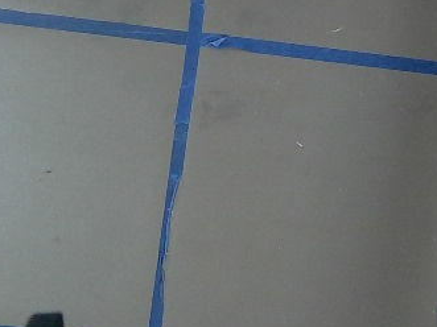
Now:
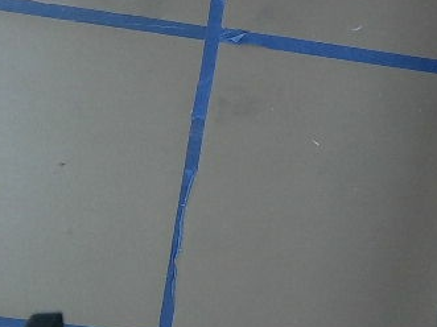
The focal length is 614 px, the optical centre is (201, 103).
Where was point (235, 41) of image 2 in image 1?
[216, 45]
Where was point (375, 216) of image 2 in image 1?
[361, 216]
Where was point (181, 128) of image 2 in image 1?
[165, 133]
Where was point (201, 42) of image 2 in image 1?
[182, 47]
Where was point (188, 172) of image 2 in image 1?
[173, 176]
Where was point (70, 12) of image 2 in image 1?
[52, 21]
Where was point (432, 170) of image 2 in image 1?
[416, 169]
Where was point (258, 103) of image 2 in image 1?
[240, 106]
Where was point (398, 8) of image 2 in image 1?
[377, 9]
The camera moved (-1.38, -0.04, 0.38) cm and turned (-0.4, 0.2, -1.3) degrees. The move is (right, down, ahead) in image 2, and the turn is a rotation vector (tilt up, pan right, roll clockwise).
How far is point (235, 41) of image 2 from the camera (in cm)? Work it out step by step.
Match in image 1: (216, 45)
Lens distortion: small
With the camera's turn undone = (216, 45) rotated by (0.4, -0.2, 1.3) degrees = (215, 41)
Parallax in x = 215 - 235 = -20 px
Pixels from centre = 215 - 201 = 14 px
Depth = (focal length * move right - pixels from centre * move ahead) / parallax = (614 * (-1.38) - 14 * 0.38) / (-20) = (-847.32 - 5.32) / (-20) = -852.64 / (-20) = 42.6 cm
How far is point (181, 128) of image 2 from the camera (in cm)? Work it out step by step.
Match in image 1: (165, 133)
Lens distortion: small
With the camera's turn undone = (165, 133) rotated by (0.4, -0.2, 1.3) degrees = (162, 128)
Parallax in x = 162 - 181 = -19 px
Pixels from centre = 162 - 201 = -39 px
Depth = (focal length * move right - pixels from centre * move ahead) / parallax = (614 * (-1.38) - (-39) * 0.38) / (-19) = (-847.32 - (-14.82)) / (-19) = -832.5 / (-19) = 43.8 cm
